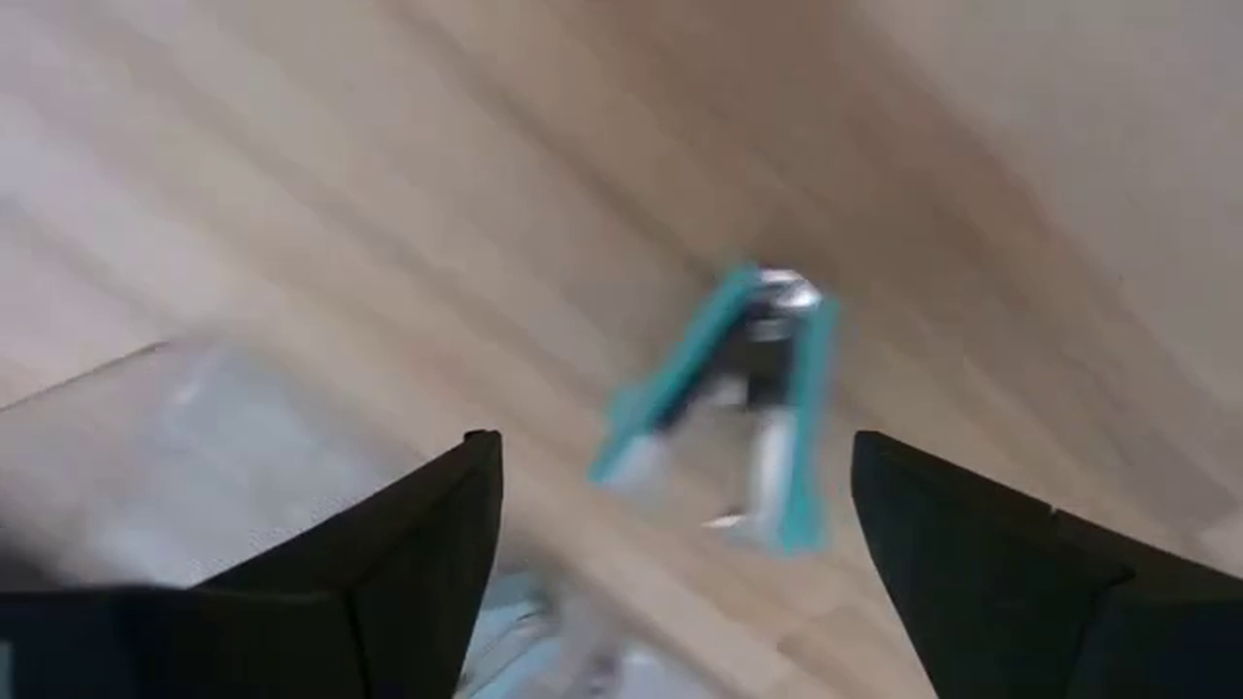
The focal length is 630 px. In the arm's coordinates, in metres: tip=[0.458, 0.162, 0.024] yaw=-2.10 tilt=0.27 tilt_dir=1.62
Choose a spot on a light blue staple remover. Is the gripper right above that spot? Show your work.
Light blue staple remover: at (752, 348)
Going straight down, the gripper lands at: (697, 415)
Offset right in the picture ≈ 0.009 m
Offset up in the picture ≈ 0.014 m
Picture right, in the arm's axes = (cos(yaw), sin(yaw)) = (cos(-2.10), sin(-2.10)) = (-0.505, -0.863)
Picture up, in the arm's axes = (-sin(yaw), cos(yaw)) = (0.863, -0.505)
Move = offset right × picture right + offset up × picture up = 0.009 × (-0.505, -0.863) + 0.014 × (0.863, -0.505) = (0.008, -0.015) m
Goal = tip + move = (0.458, 0.162) + (0.008, -0.015) = (0.466, 0.147) m
Length of the move = √(0.008² + (-0.015)²) = 0.017 m
Lined up (within 0.02 m)? 0.017 < 0.02, so yes
